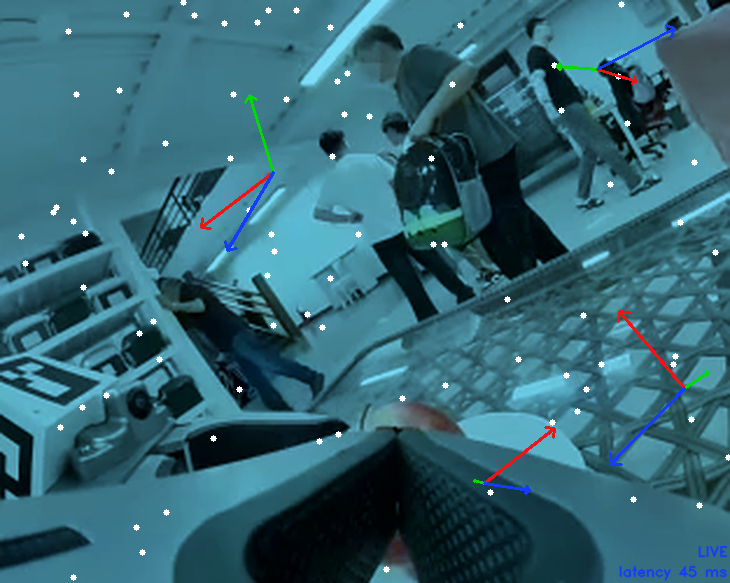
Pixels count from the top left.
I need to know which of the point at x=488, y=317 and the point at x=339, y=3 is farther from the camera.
Of the point at x=488, y=317 and the point at x=339, y=3, the one farther from the camera is the point at x=339, y=3.
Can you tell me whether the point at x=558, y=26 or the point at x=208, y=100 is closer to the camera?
Looking at the point at x=558, y=26 and the point at x=208, y=100, the camera sits closer to the point at x=208, y=100.
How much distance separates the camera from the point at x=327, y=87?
The point at x=327, y=87 is at a depth of 3.89 metres.
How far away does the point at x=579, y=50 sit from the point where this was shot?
From the viewpoint of this photo, the point at x=579, y=50 is 4.21 metres away.
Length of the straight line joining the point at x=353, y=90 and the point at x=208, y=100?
A string stretched from the point at x=353, y=90 to the point at x=208, y=100 would measure 2.07 metres.
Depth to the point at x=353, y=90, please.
As far as I can tell, the point at x=353, y=90 is 4.29 metres from the camera.
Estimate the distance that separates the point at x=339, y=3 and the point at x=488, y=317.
In the real scene, the point at x=339, y=3 and the point at x=488, y=317 are separated by 3.52 metres, point to point.
